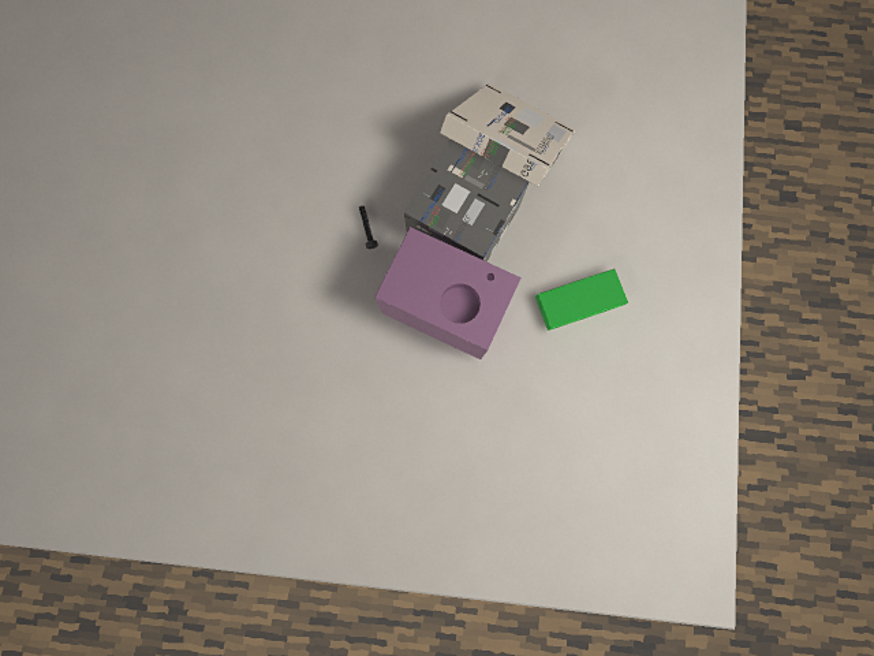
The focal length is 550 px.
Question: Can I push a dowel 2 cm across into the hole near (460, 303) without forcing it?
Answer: Yep

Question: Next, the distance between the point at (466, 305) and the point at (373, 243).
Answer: 12 cm

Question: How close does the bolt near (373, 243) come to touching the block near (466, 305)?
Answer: 3 cm

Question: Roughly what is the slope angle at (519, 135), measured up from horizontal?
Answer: 38°

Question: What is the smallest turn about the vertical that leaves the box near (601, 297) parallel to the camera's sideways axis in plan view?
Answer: 19°

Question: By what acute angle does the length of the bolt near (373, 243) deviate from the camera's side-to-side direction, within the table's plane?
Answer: 75°

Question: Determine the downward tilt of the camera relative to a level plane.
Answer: 80°

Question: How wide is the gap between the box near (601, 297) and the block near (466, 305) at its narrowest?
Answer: 2 cm

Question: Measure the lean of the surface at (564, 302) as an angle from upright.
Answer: 90°

